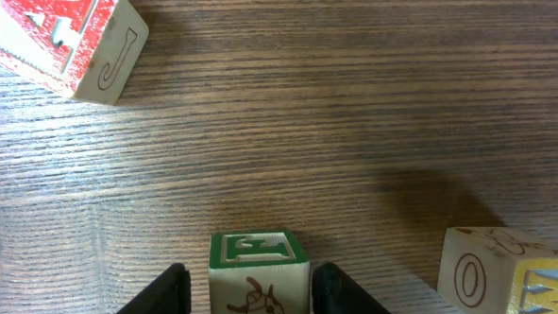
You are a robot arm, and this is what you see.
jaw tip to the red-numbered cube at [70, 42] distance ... 8 cm.
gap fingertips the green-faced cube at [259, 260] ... 1 cm.
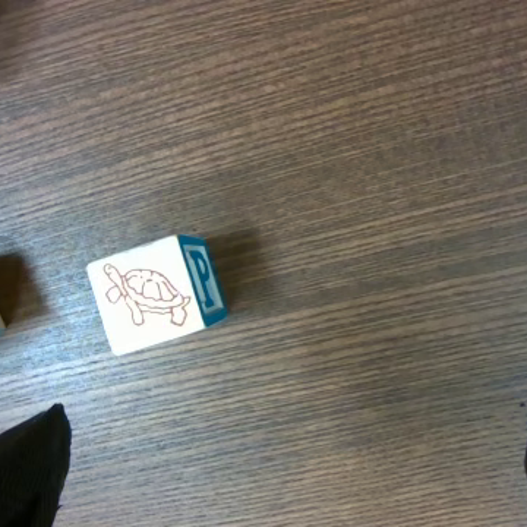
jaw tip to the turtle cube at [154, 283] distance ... 7 cm.
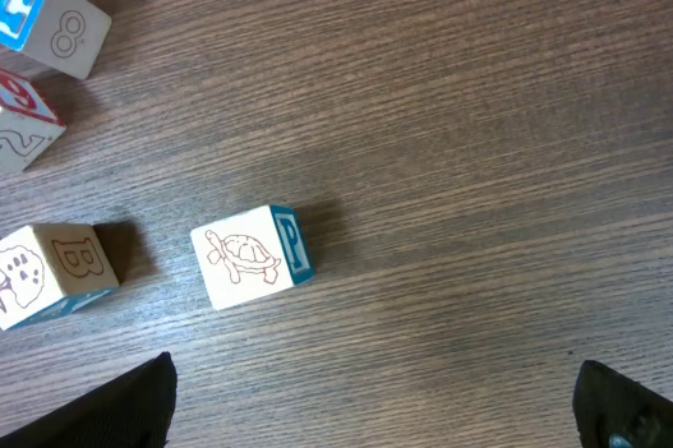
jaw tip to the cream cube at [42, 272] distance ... 13 cm.
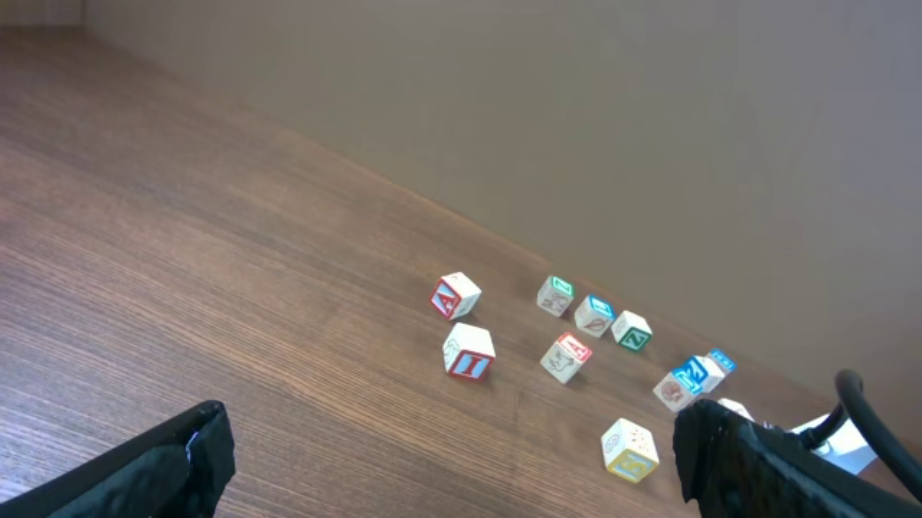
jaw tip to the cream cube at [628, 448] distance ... 30 cm.
